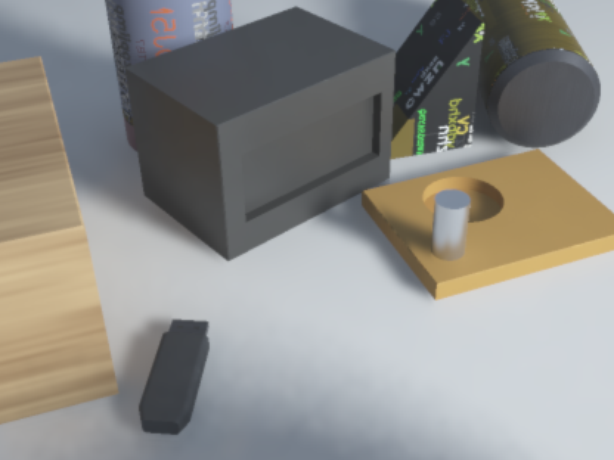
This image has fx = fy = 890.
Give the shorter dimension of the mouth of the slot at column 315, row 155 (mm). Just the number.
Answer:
33
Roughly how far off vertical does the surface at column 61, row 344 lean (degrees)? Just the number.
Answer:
0
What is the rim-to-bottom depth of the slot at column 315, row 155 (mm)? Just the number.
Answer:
5
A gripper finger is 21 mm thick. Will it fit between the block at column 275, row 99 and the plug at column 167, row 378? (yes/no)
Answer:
Yes.
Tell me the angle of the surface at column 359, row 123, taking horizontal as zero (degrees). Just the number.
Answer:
90
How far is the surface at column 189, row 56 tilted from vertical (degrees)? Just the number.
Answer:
90
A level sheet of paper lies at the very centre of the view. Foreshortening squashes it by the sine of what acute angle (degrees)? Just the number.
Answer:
37
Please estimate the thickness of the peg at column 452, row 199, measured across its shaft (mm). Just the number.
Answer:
14
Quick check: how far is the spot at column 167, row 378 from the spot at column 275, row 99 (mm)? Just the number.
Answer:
117
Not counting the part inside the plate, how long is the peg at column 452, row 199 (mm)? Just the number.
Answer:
25
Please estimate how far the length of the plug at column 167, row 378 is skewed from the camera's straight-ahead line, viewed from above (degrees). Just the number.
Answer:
6
